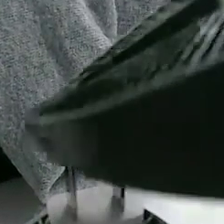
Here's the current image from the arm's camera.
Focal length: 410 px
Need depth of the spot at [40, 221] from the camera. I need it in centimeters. 11.2
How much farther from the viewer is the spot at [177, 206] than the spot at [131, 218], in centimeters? 27.4
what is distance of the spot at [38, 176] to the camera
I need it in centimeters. 37.3
